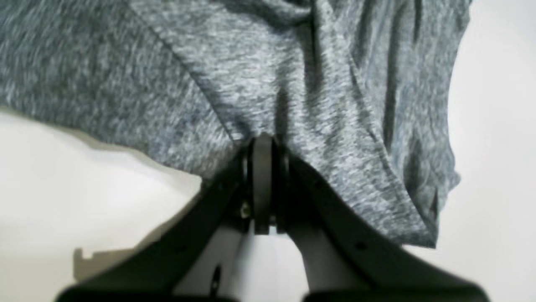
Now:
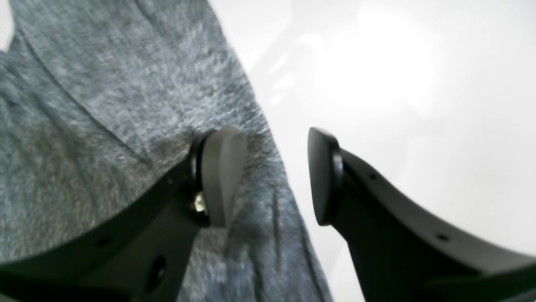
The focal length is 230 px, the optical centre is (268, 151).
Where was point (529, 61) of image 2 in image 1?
out of view
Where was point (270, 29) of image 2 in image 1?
out of view
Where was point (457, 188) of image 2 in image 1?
out of view
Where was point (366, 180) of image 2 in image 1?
on the gripper
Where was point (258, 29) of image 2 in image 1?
out of view
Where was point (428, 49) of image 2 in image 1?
out of view
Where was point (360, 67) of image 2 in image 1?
out of view
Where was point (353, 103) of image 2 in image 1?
out of view
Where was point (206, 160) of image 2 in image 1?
moved
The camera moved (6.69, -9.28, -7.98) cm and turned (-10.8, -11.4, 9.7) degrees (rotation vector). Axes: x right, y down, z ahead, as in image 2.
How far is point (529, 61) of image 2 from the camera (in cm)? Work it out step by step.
Same point in image 1: out of view, so can't triangulate
Depth ~ 15.4 cm
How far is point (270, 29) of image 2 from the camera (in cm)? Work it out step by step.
Same point in image 1: out of view, so can't triangulate
Depth ~ 14.1 cm
